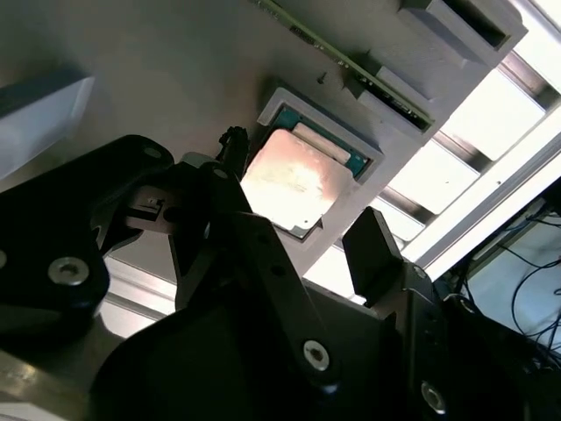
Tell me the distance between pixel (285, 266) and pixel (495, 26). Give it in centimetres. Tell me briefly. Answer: Looks like 11.0 cm.
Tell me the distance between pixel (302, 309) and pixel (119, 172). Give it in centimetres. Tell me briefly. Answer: Looks like 5.9 cm.
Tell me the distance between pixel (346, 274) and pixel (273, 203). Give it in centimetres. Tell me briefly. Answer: Looks like 8.5 cm.
